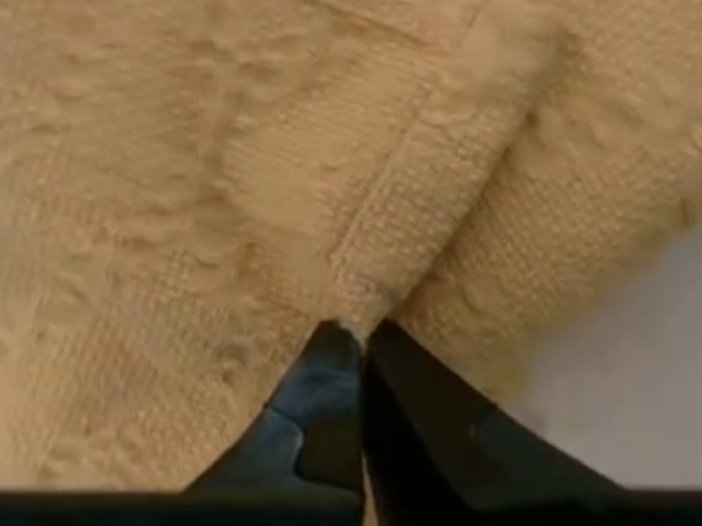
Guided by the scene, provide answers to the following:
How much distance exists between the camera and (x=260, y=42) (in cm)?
11.8

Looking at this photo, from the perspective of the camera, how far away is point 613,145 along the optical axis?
0.117 metres

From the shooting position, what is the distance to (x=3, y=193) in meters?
0.124

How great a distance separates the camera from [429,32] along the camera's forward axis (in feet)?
0.376

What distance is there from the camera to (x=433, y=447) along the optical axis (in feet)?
0.225

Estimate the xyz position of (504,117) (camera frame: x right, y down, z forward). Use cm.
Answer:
(2.5, -2.4, 11.4)

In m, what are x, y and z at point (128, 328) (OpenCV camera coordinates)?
(-0.042, 0.012, 0.124)

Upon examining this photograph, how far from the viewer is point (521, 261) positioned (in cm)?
12.0

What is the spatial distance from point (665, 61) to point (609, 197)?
0.024 m

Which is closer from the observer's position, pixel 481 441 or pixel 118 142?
pixel 481 441

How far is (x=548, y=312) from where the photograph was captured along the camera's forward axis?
0.410 ft

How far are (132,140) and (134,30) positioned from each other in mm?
20

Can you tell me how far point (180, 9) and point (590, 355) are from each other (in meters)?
0.103

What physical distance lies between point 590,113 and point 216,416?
0.085 m

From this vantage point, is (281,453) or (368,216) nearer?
(281,453)

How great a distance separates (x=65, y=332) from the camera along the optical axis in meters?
0.125

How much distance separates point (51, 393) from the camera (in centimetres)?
12.7

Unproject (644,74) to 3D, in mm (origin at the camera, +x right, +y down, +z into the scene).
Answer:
(48, -31, 116)

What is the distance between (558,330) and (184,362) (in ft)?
0.242

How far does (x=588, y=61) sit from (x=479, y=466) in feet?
0.259

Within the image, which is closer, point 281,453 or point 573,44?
point 281,453
